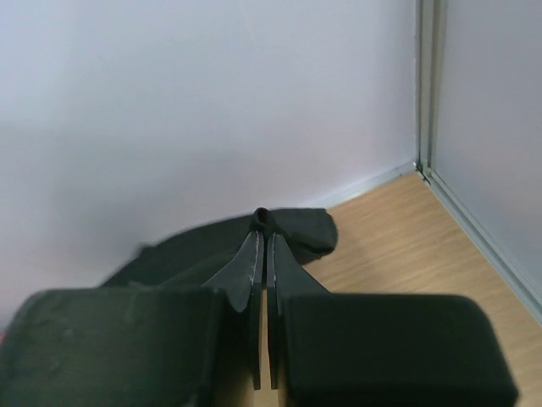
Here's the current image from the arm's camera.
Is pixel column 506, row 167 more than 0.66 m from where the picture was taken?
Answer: nope
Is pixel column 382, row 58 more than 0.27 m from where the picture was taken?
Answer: yep
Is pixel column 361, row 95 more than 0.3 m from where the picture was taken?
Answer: yep
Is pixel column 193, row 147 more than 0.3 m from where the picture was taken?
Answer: yep
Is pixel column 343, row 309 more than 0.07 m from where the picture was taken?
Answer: nope
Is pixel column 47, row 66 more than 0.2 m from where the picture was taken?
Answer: yep
